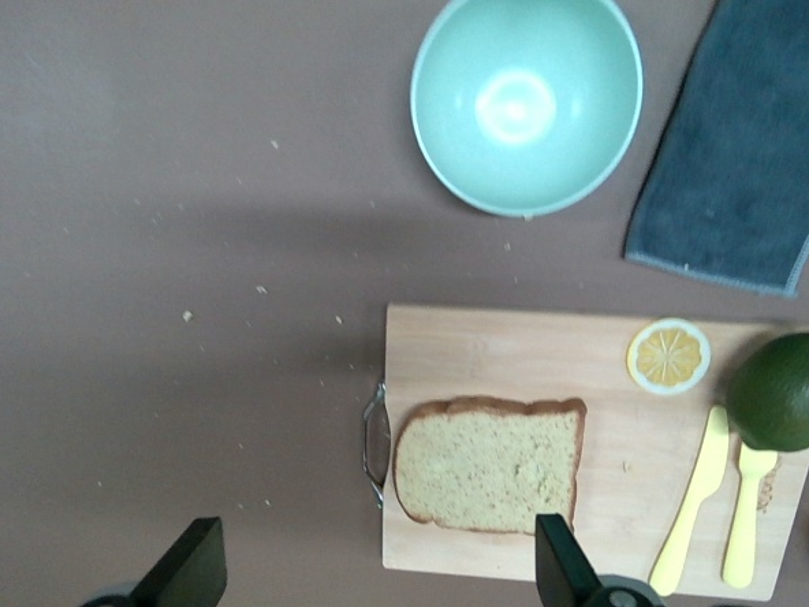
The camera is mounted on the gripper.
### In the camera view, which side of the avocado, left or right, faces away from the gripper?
right

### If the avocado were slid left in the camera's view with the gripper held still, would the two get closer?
yes

